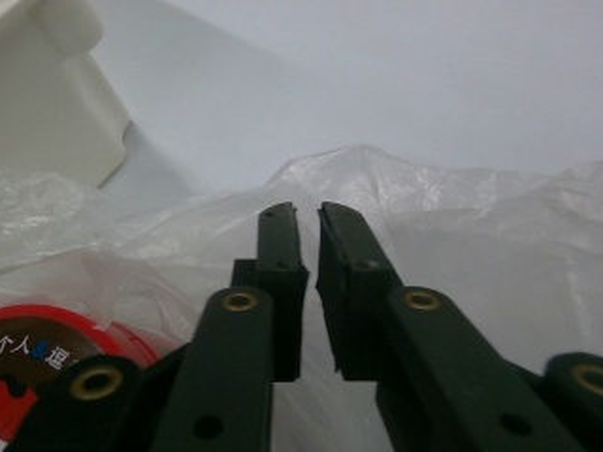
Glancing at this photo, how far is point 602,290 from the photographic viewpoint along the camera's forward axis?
0.405 ft

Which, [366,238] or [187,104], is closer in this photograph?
[366,238]

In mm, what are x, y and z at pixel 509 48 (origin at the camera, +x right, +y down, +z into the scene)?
(85, -73, 171)

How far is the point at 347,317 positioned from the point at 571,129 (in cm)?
12.8

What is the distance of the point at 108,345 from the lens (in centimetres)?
6.4

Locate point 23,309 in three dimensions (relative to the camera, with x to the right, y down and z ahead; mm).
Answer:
(-53, 16, 75)

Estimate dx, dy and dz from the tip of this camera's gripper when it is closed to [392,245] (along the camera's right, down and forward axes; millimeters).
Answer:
(27, 0, 26)

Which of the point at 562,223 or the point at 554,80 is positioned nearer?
the point at 562,223

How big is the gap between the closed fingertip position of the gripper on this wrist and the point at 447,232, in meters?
0.051

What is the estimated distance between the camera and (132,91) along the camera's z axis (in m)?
0.201

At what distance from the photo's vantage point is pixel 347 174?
0.159 m

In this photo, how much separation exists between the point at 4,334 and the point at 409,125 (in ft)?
0.477

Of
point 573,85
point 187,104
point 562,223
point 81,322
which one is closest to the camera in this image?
point 81,322

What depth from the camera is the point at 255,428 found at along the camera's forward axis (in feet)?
0.149

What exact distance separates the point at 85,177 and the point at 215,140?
5.6 centimetres

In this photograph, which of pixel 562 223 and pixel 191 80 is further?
pixel 191 80

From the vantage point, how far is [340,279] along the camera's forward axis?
7.7 centimetres

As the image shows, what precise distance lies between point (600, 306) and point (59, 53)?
18.2cm

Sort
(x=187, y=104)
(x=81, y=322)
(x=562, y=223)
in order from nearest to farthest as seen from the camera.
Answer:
(x=81, y=322) → (x=562, y=223) → (x=187, y=104)

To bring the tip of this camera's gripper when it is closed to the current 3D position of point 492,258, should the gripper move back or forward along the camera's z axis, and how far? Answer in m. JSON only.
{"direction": "forward", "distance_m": 0.022}

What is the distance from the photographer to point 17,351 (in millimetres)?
70

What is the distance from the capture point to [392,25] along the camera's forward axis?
0.188 metres

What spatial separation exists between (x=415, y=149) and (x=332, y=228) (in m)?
0.082

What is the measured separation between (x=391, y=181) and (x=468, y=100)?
0.154 ft

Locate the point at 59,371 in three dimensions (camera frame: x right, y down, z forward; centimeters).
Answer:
(-4.1, 2.5, 6.7)

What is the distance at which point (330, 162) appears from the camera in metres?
0.162

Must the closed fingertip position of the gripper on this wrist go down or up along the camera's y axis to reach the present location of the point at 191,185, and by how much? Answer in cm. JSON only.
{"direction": "up", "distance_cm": 2.3}
